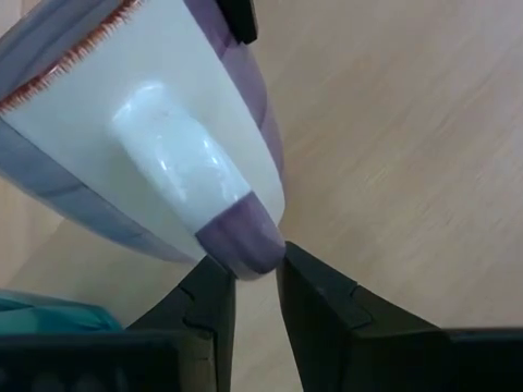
Give me the longest visible dimension of the handle. In cm, please. Use a full sentence.
Answer:
The physical length of the handle comes to roughly 4.9 cm.
How far does the handle lie from the point of view of this shot in cm? Use a full sentence.
Answer:
The handle has a depth from the camera of 7.3 cm.
Looking at the picture, what's the actual width of the handle in cm? Use a full sentence.
Answer:
The physical width of the handle comes out to 1.6 cm.
